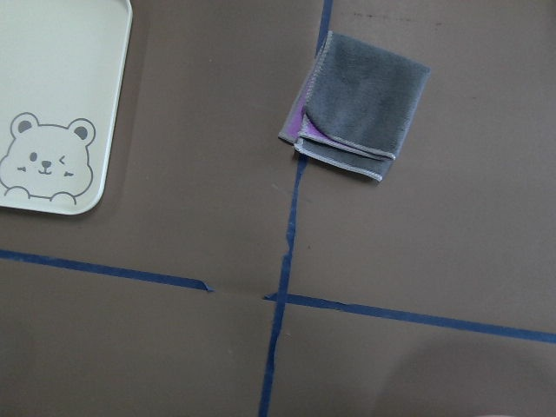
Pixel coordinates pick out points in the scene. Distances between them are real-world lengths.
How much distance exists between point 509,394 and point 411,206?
21.5 centimetres

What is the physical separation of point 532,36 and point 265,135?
1.029ft

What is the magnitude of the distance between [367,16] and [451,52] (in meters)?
0.101

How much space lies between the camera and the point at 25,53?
1.542 feet

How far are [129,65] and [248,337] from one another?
13.17 inches

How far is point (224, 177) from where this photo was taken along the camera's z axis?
44.5 cm

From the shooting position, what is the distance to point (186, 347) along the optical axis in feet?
1.411

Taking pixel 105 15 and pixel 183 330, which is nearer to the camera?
pixel 183 330

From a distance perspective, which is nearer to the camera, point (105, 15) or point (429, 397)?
point (429, 397)

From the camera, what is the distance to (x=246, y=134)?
1.470ft

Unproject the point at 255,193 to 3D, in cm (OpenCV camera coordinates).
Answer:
(-2.6, -1.5, 44.1)

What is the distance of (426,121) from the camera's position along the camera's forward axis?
43.9 centimetres

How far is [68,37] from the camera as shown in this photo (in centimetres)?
46.8

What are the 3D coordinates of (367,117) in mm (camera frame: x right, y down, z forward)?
(94, -96, 430)

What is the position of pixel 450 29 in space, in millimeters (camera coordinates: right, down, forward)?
(191, -199, 447)

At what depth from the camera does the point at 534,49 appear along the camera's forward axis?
1.442 ft

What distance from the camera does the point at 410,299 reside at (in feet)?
1.386

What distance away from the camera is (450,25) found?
1.467 ft

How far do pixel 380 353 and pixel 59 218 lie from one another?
1.245 ft

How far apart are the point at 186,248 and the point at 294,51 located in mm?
251
